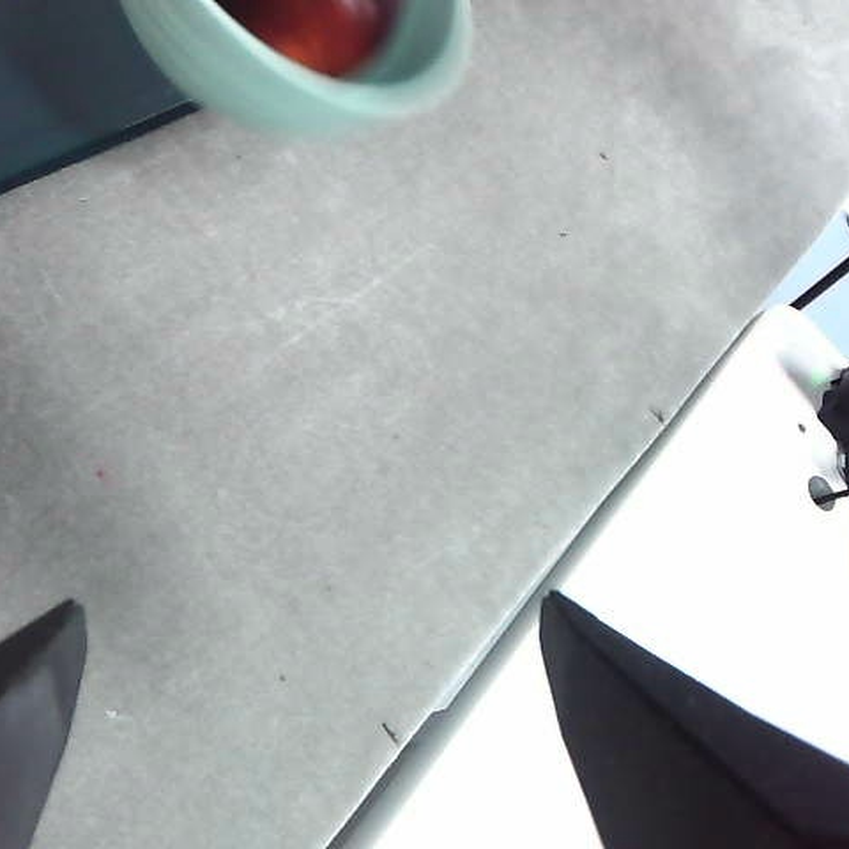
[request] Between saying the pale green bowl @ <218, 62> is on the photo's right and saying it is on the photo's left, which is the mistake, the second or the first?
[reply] The first.
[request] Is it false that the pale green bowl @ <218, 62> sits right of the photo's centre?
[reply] Yes.
